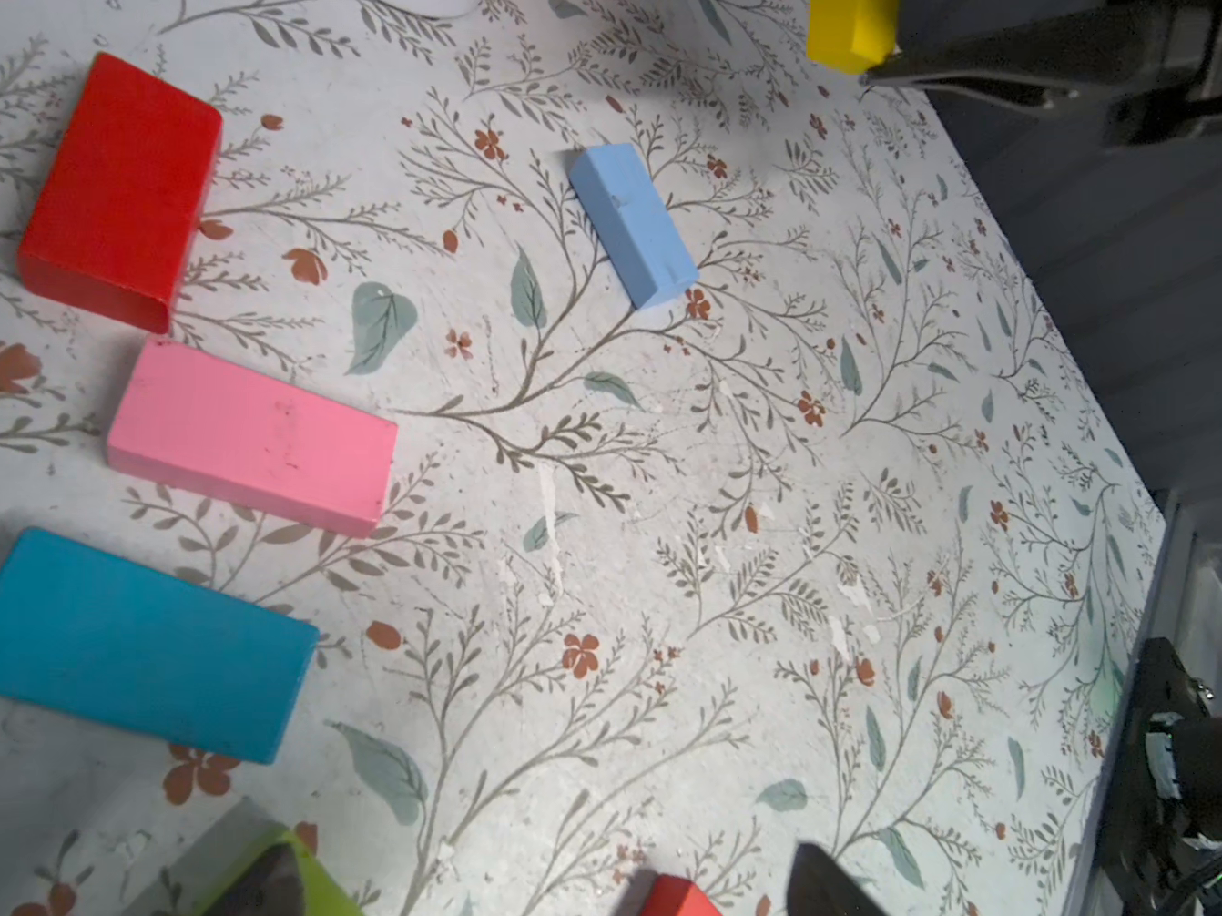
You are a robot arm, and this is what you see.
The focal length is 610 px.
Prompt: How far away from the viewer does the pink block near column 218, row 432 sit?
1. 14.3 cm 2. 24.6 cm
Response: 1. 14.3 cm

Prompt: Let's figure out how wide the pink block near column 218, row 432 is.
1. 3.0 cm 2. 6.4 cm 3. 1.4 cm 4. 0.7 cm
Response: 1. 3.0 cm

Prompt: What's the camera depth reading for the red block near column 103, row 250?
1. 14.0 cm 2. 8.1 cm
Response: 1. 14.0 cm

